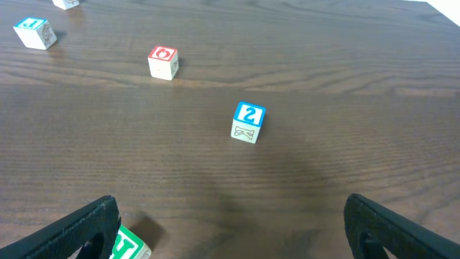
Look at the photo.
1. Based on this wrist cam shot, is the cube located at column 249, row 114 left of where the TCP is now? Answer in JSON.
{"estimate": false}
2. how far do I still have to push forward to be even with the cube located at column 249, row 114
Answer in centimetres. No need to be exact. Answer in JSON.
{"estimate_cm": 16}
